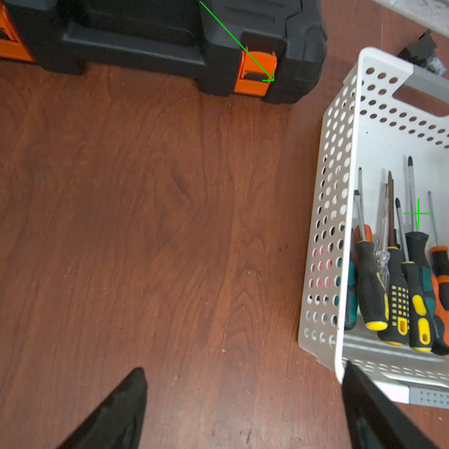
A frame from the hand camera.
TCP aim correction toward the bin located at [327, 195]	9 centimeters right, 0 centimeters up
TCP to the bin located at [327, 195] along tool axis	18 centimeters
